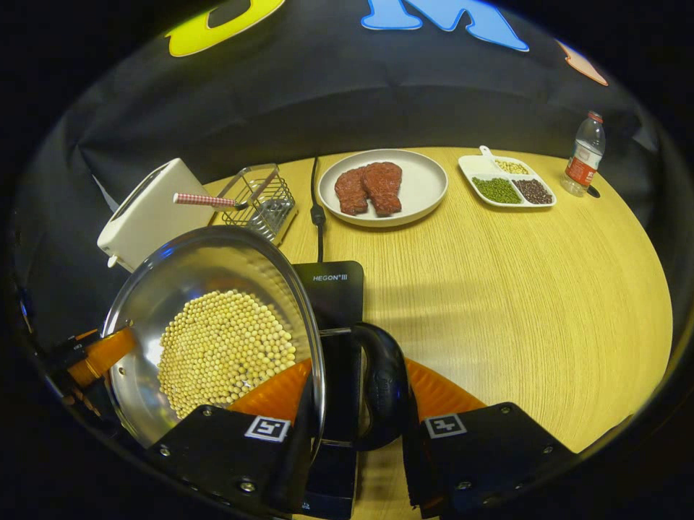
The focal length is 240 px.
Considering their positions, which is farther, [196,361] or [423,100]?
[423,100]

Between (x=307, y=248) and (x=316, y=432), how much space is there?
0.826 ft

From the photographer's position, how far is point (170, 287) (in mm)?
204

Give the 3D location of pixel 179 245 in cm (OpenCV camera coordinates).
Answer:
(-16.8, -1.8, 18.8)

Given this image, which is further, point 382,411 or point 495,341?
point 495,341

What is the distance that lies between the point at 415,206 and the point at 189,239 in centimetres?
27.9

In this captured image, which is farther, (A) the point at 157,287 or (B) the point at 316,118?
(B) the point at 316,118

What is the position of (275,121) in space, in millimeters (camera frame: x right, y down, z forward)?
(-146, -316, 373)

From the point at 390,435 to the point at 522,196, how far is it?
38.1cm

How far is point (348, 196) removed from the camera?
1.040 ft

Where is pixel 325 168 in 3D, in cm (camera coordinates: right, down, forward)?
(-4.2, -20.4, 42.3)

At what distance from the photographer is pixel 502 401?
146 millimetres

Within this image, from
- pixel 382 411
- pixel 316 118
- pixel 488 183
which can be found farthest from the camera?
pixel 316 118

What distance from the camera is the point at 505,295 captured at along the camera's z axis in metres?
0.212

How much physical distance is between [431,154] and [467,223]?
0.216m

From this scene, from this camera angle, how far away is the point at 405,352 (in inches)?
8.09

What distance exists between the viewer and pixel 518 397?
0.142 metres

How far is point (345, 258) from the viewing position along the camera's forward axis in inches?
11.34

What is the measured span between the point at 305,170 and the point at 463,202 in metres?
0.301

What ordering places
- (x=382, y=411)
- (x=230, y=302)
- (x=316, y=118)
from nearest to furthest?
(x=382, y=411) → (x=230, y=302) → (x=316, y=118)

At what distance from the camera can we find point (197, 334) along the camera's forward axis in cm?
19.4

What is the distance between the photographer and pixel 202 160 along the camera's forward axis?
0.418 metres

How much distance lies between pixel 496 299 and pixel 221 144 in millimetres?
576
